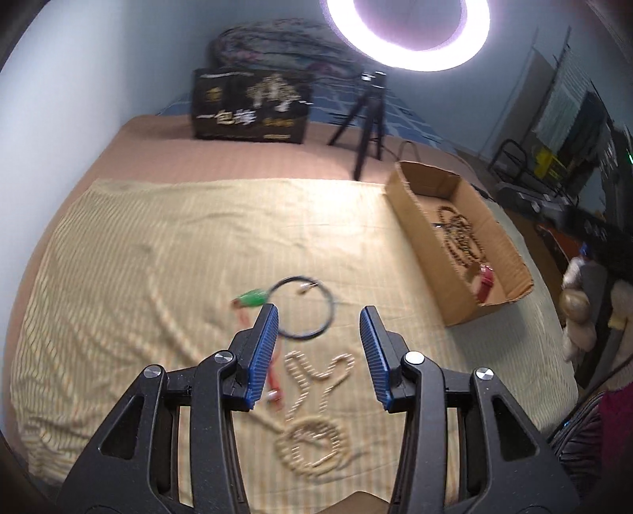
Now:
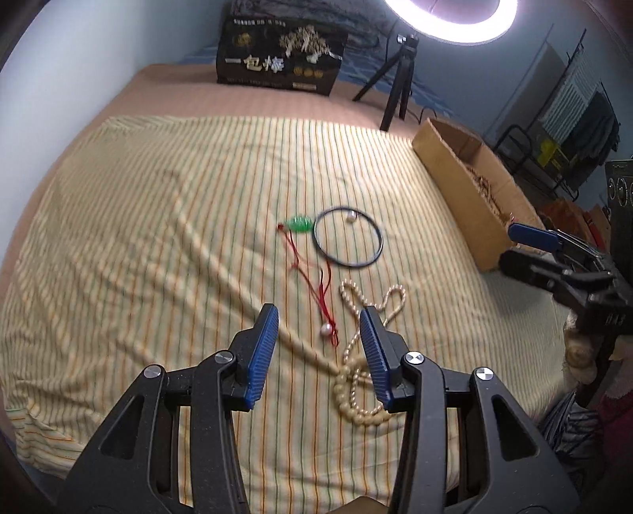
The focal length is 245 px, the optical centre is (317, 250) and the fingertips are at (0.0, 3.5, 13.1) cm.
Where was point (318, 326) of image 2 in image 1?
[266, 391]
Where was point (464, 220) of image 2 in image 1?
[432, 274]
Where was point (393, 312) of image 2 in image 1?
[339, 379]
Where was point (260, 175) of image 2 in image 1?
[221, 247]
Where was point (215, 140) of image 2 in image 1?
[184, 210]
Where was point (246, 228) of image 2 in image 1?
[206, 304]
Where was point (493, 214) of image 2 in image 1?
[457, 268]
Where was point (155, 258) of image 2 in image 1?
[134, 329]
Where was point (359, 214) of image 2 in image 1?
[312, 283]
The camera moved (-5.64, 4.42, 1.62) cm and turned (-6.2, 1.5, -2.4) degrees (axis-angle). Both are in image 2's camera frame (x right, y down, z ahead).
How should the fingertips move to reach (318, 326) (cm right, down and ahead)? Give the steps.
Match in image 1: (266, 391)
Lens distortion: too large to triangulate
Estimated depth ≈ 18.2 cm
Right of the camera ≈ 0.1 cm
Down from the camera ≈ 5.9 cm
Offset = (right, down, depth) - fingertips = (0.1, 5.9, 18.2) - (0.0, 3.5, 13.1) = (0.1, 2.4, 5.1) cm
If I closed now, would that point be between the fingertips? no
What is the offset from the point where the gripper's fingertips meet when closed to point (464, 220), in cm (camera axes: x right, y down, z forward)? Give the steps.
Match in image 1: (432, 274)
Lens distortion: too large to triangulate
Estimated depth ≈ 27.8 cm
Right of the camera ≈ 19.3 cm
Down from the camera ≈ -3.9 cm
Offset = (right, down, depth) - fingertips = (19.3, -3.9, 27.8) - (0.0, 3.5, 13.1) = (19.3, -7.4, 14.7) cm
If I closed now, would that point be between the fingertips? no
